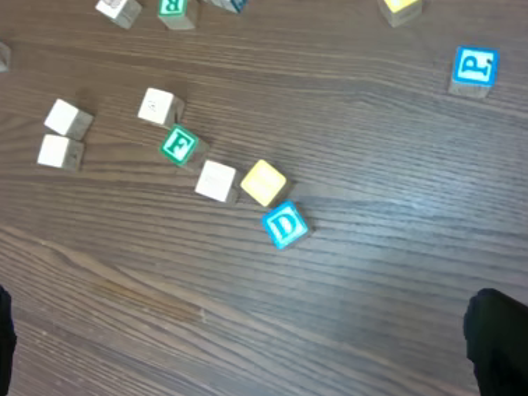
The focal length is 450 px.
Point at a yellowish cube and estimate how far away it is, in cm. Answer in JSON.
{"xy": [264, 181], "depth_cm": 38.3}
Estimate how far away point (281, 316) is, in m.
0.383
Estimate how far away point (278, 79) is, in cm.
43.5
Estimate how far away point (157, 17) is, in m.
0.494
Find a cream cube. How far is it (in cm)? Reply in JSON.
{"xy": [116, 6], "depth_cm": 47.5}
